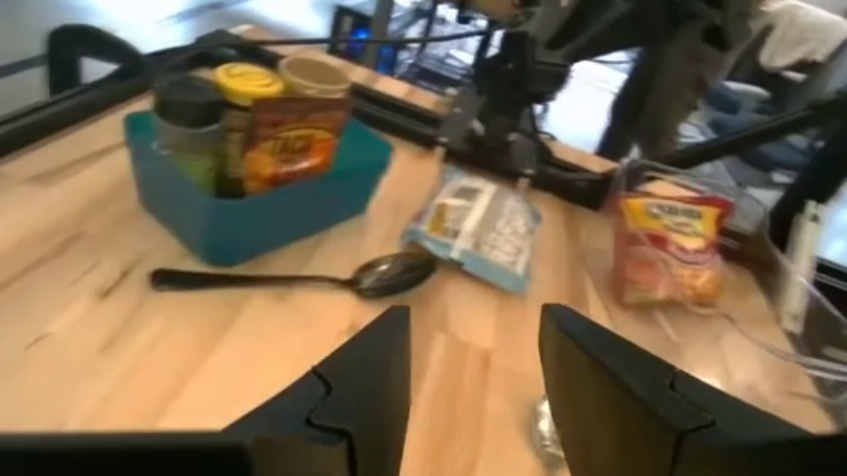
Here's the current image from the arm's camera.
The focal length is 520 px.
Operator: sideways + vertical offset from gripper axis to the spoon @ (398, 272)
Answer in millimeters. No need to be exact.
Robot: Left: 40 mm, then down: 103 mm.
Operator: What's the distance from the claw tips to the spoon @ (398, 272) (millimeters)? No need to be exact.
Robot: 289 mm.
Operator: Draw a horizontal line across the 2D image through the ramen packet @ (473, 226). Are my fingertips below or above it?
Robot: Below.
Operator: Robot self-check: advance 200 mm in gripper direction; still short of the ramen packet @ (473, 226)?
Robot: Yes.
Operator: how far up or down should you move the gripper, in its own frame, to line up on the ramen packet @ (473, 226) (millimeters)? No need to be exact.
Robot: Down: 88 mm.
